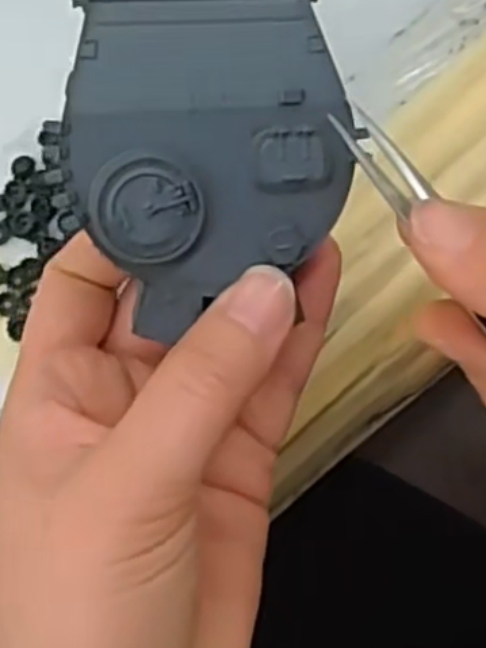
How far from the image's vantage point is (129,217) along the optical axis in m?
0.19

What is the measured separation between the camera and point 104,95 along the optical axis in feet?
0.62

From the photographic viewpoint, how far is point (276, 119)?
195mm

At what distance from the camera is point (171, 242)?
19.1 centimetres

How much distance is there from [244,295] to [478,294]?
5.5 centimetres

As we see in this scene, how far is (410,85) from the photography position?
0.923 feet

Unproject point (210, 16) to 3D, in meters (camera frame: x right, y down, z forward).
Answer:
(-0.007, -0.068, 0.192)

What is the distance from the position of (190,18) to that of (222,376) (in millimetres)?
78

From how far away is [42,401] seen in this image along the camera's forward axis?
21.8 centimetres

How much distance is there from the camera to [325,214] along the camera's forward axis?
0.662ft

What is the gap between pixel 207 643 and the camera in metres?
0.21

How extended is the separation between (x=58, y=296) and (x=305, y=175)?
76mm

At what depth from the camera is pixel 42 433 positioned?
213 mm

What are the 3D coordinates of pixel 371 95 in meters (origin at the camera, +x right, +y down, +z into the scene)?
(0.042, -0.075, 0.284)

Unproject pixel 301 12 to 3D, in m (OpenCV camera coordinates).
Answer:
(0.013, -0.070, 0.194)
